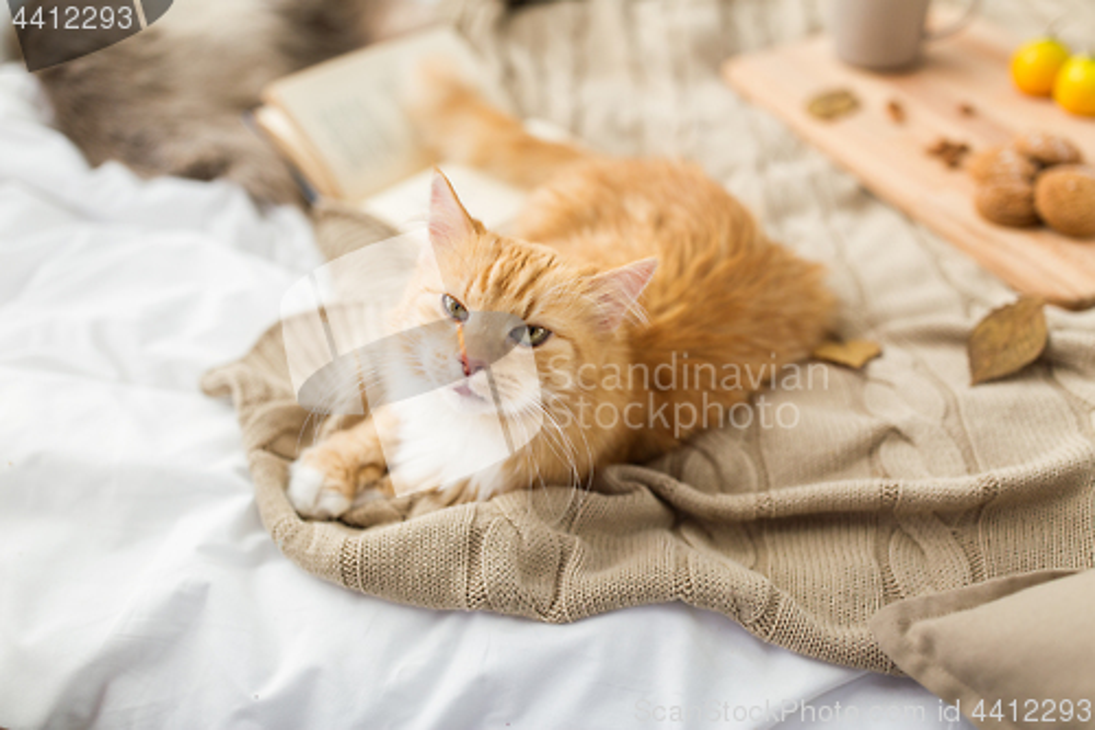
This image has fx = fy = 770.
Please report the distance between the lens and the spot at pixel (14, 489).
about 0.334 meters

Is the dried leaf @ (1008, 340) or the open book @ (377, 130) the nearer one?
the dried leaf

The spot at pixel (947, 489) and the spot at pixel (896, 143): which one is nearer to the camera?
the spot at pixel (947, 489)

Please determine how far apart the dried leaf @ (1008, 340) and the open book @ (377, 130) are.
about 0.446 meters

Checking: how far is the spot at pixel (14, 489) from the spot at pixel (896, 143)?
about 0.573 meters

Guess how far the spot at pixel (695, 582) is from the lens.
about 0.329 meters

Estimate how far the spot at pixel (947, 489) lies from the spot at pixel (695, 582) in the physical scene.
about 0.124 meters

